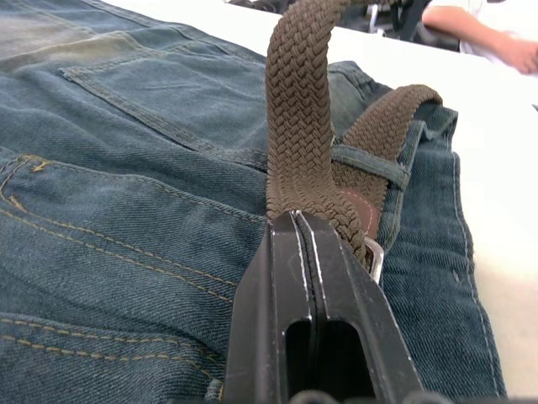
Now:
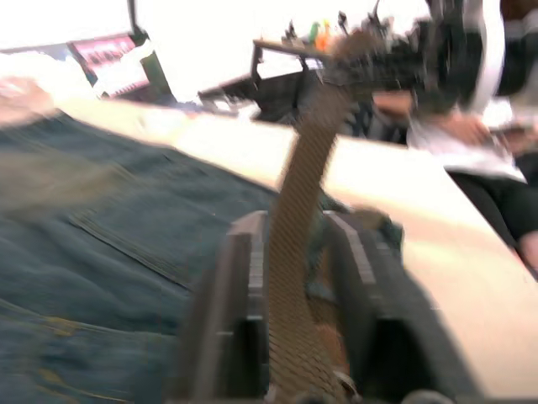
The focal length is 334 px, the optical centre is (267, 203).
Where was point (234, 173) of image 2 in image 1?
[257, 55]
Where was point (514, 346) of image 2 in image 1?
out of view
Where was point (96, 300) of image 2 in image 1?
[79, 143]
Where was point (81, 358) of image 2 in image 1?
[52, 191]
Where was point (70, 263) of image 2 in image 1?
[55, 109]
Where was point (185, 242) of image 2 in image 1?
[192, 108]
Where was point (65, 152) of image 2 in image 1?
[68, 20]
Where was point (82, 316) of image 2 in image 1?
[61, 154]
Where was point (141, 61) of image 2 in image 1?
out of view
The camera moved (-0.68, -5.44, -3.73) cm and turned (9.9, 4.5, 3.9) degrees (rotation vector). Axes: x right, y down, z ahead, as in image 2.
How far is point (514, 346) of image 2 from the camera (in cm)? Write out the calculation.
Match in image 1: out of view, so can't triangulate
Estimated depth ≈ 23.3 cm
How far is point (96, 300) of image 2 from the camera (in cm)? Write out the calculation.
Match in image 1: (79, 143)
Lens distortion: small
Without the rotation = (79, 143) rotated by (-9.9, -4.5, -3.9) degrees = (44, 214)
Parallax in y = 214 - 300 = -86 px
Pixels from centre = 214 - 203 = 11 px
Depth = (focal length × move down - pixels from centre × move ahead) / parallax = (334 × (-5.44) - 11 × (-3.73)) / (-86) = (-1816.96 - (-41.03)) / (-86) = -1775.93 / (-86) = 20.7 cm
